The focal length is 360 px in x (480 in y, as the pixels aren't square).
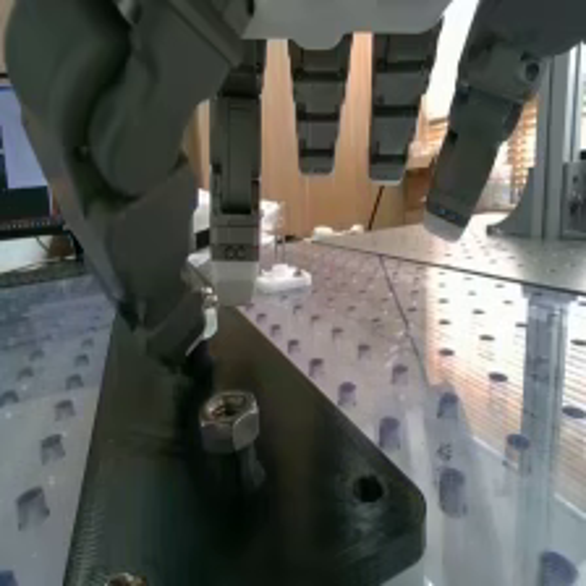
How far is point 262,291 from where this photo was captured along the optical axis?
27.3 cm

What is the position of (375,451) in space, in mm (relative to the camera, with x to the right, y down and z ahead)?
(19, 30, 88)

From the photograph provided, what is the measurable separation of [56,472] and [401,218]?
3.421 meters

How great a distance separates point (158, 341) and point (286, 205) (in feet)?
8.884

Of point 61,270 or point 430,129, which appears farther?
point 430,129

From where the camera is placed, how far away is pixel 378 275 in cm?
29.3

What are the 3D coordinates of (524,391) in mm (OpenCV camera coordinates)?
(77, 25, 121)

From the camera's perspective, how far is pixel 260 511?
0.075 meters

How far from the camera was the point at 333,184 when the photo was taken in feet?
9.656

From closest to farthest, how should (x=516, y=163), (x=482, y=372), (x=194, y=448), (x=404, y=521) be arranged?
1. (x=404, y=521)
2. (x=194, y=448)
3. (x=482, y=372)
4. (x=516, y=163)

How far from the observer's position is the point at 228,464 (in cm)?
7.9

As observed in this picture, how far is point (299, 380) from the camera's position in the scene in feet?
0.409

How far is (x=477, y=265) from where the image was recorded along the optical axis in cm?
29.5

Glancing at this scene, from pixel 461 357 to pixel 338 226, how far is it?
2.899m

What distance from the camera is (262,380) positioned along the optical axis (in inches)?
5.02

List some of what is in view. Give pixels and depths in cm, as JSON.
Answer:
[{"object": "bar", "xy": [307, 524], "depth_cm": 7.1}]

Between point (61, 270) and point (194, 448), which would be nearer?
point (194, 448)

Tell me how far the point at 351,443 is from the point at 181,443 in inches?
1.82
